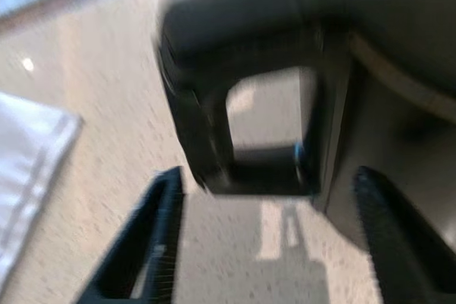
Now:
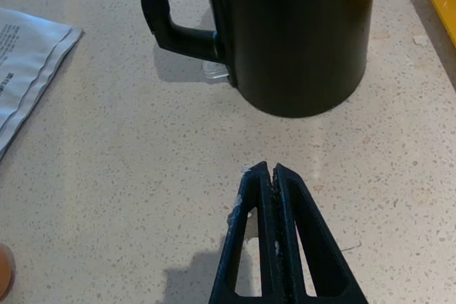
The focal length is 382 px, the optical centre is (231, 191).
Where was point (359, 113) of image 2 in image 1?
out of view
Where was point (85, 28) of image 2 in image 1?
[84, 114]
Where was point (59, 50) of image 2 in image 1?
[51, 152]
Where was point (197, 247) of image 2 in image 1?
out of view
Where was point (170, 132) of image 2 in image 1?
[229, 288]
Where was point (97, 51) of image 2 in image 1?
[105, 150]
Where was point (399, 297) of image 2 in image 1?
out of view
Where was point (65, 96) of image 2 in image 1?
[67, 225]
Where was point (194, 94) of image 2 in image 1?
[258, 223]
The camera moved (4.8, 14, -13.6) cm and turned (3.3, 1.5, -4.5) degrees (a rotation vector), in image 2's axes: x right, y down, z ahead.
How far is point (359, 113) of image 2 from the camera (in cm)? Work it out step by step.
Match in image 1: out of view, so can't triangulate
Depth: about 35.8 cm
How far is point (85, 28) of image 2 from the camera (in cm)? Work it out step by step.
Match in image 1: (84, 114)
Lens distortion: small
With the camera's turn undone = (84, 114) rotated by (-3.3, -1.5, 4.5) degrees = (80, 124)
Shift in y = 124 - 28 = 96 px
Pixels from centre = 124 - 191 = -67 px
Depth = (focal length * move down - pixels from centre * move ahead) / shift = (382 * 14 - (-67) * (-13.6)) / 96 = (5348 - 911.2) / 96 = 4436.8 / 96 = 46.2 cm
